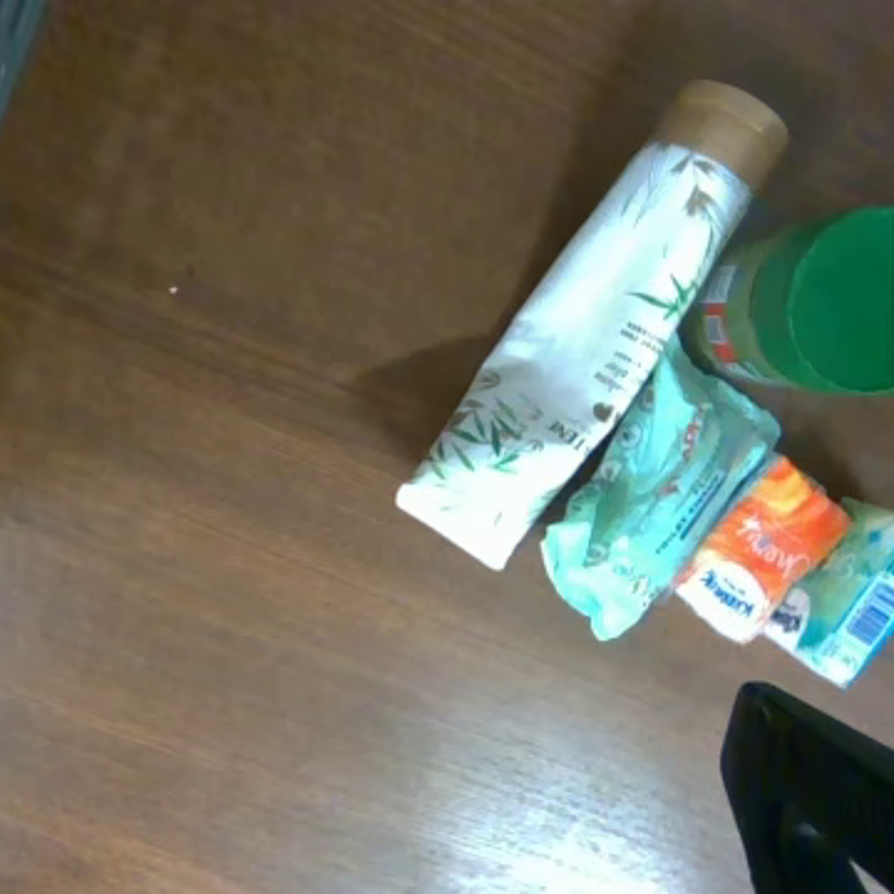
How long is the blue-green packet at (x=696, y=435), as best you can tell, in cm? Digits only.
11.7
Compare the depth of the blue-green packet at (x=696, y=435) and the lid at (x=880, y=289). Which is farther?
blue-green packet
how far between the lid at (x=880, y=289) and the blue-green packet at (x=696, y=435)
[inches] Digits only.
3.3
